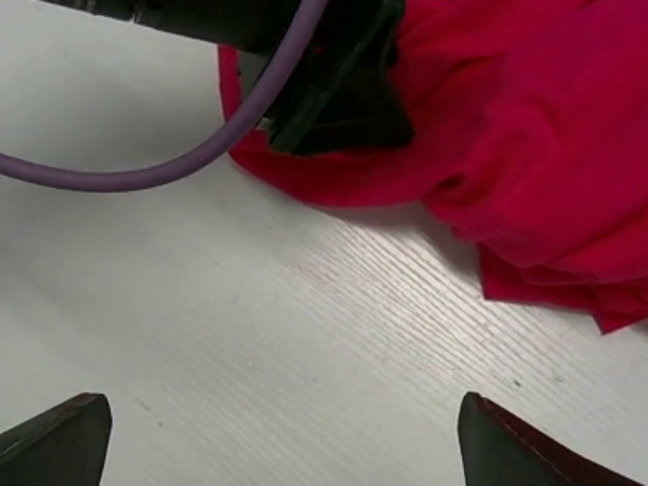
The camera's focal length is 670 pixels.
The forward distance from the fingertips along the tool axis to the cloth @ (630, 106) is 18.4 cm.
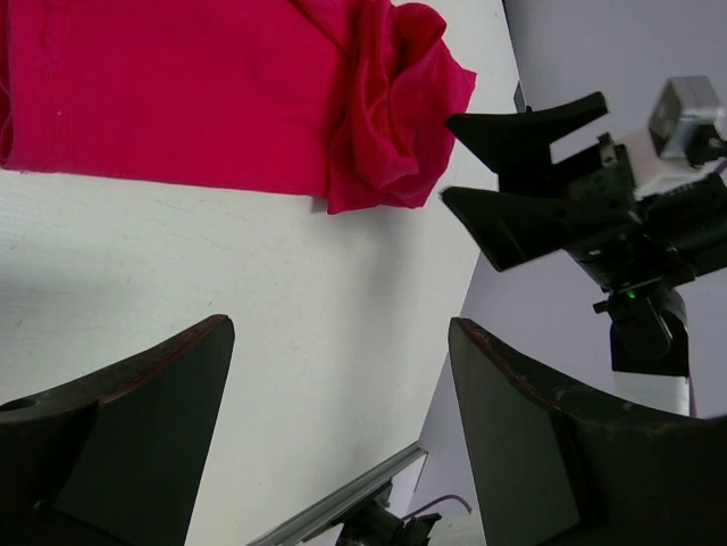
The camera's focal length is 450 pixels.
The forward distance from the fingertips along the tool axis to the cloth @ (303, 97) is 20.9 cm.
